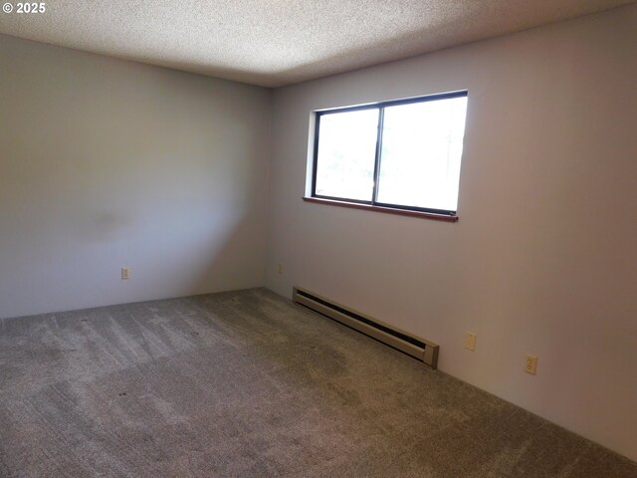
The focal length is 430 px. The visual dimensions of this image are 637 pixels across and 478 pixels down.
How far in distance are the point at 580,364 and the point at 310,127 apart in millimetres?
3100

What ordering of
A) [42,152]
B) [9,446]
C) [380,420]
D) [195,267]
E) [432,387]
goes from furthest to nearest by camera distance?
[195,267], [42,152], [432,387], [380,420], [9,446]

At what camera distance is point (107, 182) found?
3922 mm

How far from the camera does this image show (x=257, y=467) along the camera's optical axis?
76.3 inches

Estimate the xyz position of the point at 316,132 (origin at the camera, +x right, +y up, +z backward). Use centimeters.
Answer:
(-3, 109, -439)

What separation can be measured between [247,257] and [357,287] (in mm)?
1626

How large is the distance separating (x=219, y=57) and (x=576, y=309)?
3198 mm

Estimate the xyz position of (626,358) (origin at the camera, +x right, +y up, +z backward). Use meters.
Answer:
(1.57, -0.61, -2.18)

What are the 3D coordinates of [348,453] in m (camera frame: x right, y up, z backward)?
(0.15, -1.04, -2.08)

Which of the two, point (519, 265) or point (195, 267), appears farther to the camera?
point (195, 267)

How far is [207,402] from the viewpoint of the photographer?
246 centimetres

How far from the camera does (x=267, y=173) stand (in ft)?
16.3

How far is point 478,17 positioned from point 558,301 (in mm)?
1662

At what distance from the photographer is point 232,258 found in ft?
15.8

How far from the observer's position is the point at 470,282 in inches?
114

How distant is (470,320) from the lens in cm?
291

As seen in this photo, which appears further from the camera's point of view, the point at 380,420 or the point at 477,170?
the point at 477,170

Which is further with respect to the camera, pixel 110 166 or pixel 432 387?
pixel 110 166

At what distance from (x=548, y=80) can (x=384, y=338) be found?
2130 millimetres

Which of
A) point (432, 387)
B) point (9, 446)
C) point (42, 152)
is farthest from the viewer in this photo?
point (42, 152)

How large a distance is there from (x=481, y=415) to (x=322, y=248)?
216cm

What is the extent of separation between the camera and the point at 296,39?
299cm

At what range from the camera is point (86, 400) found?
7.89 ft
